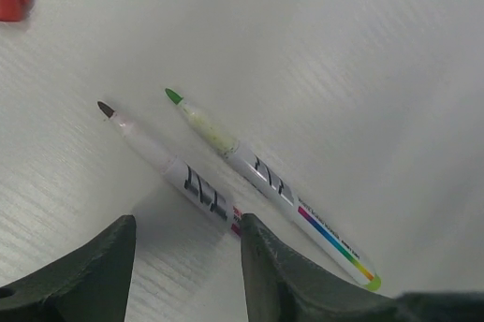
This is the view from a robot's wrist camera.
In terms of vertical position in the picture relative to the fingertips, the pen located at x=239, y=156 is further up.
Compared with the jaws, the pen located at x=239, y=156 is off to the right.
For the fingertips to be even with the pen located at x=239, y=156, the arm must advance 0.019 m.
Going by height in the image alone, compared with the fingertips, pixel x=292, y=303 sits lower.
